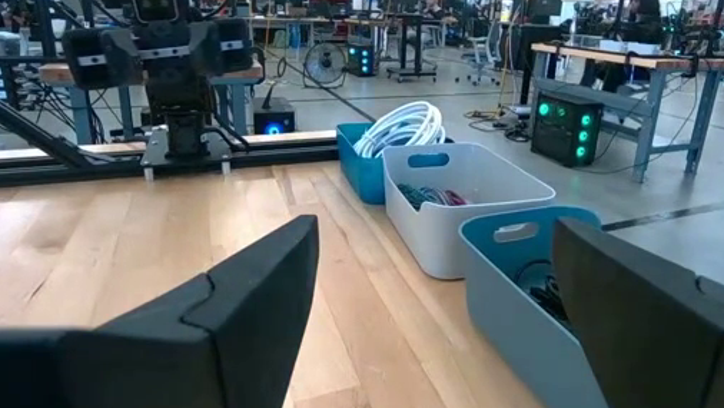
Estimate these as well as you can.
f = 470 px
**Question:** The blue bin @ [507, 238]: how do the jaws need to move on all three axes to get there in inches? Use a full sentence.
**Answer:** The hand-frame displacement from the fingertips to the blue bin @ [507, 238] is 3.5 inches to the right, 6.3 inches down and 10.6 inches forward.

